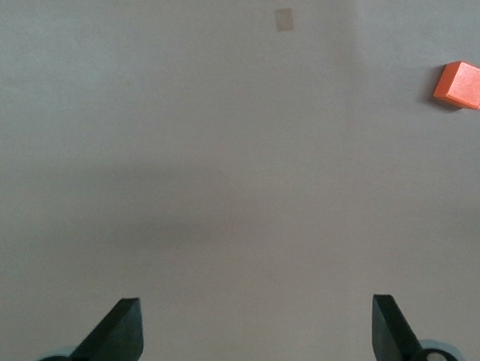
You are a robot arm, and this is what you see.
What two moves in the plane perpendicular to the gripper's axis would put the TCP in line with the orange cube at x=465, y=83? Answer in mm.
Move the gripper 242 mm to the right and 125 mm up.
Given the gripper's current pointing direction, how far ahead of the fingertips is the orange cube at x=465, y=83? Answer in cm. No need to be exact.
Something like 35 cm.
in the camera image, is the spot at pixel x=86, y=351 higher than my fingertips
No.
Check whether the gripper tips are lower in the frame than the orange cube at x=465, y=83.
Yes.
